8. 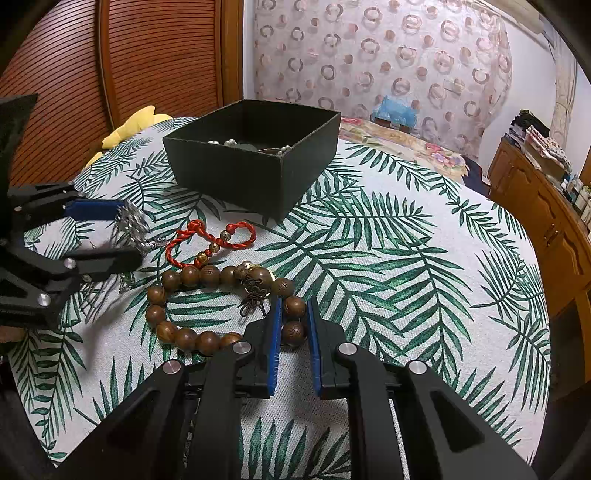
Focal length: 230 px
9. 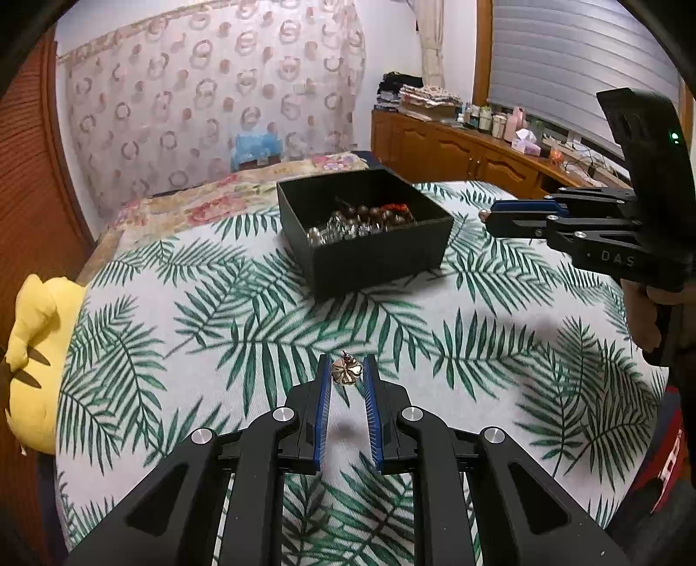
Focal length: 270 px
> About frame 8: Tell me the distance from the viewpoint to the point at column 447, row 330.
around 11.9cm
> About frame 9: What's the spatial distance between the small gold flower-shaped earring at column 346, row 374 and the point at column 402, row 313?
around 10.1cm
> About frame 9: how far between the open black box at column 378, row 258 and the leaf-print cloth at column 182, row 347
around 17.1cm
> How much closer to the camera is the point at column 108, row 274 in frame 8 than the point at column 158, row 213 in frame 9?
87.2cm
